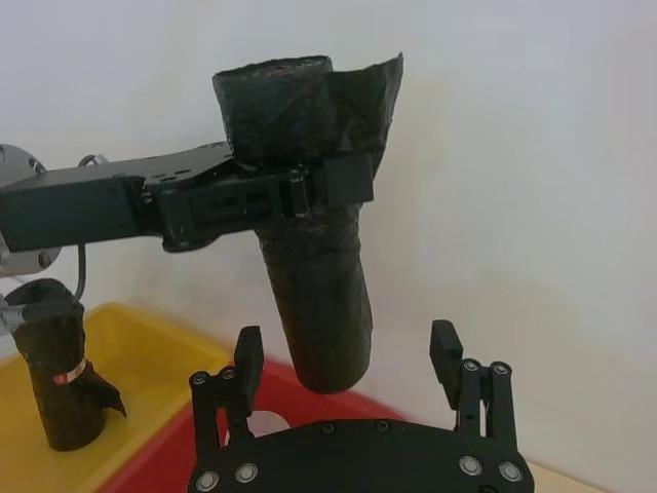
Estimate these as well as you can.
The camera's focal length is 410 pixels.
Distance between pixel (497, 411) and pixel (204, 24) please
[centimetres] 32 centimetres.
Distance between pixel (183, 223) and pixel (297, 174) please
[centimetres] 4 centimetres.
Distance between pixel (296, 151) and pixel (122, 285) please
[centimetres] 42 centimetres.
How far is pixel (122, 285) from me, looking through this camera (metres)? 0.48 metres.
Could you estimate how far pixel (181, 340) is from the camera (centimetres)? 41 centimetres.
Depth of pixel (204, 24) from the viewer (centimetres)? 31 centimetres.
